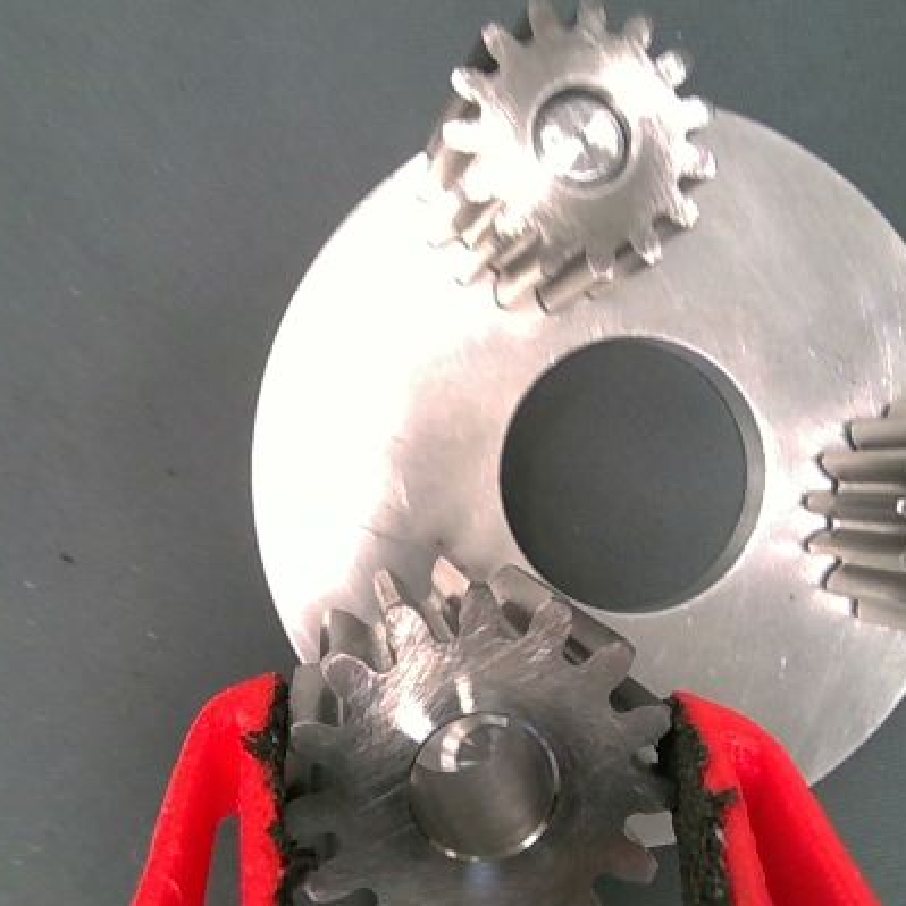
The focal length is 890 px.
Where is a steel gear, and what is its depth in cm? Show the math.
Location: (475, 761)
Edge pixels: (302, 766), (658, 777)
Apparent size = √((658 − 302)² + (777 − 766)²) = 356 px
Physical size ≈ 3.7 cm
Depth = focal length × physical size / apparent size = 890 × 3.7 / 356 = 9.2 cm
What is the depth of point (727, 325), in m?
0.159
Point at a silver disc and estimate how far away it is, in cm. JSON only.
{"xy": [793, 296], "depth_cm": 16.0}
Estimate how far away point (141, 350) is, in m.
0.153
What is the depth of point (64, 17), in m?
0.151
